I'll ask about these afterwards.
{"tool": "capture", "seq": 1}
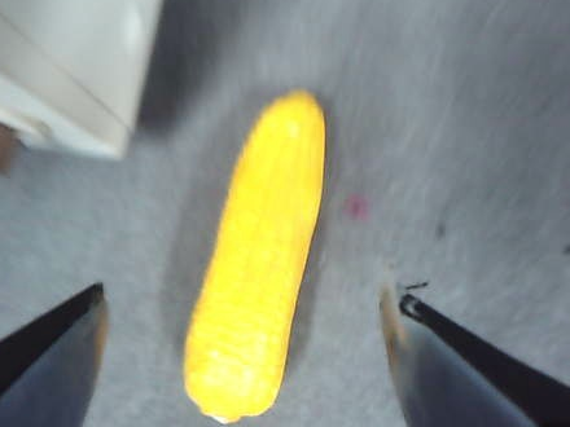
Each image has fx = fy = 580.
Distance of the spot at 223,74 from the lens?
~27.1 cm
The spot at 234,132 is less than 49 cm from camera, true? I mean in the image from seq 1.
yes
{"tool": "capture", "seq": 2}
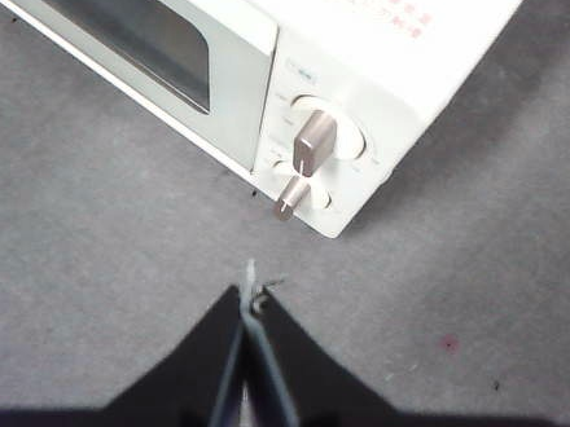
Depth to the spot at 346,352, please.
~37.5 cm
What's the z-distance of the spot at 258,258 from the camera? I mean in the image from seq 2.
~38.5 cm
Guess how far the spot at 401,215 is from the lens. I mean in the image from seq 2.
~40.5 cm
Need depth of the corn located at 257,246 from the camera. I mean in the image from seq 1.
~22.6 cm
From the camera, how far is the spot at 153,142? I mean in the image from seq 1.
~26.8 cm
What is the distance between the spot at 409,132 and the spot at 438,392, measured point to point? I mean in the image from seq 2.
~21.9 cm
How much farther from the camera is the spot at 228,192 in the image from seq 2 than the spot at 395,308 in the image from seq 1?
27.1 cm
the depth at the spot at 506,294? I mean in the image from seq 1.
~25.5 cm
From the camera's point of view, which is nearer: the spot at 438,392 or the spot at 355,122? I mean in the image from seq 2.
the spot at 355,122
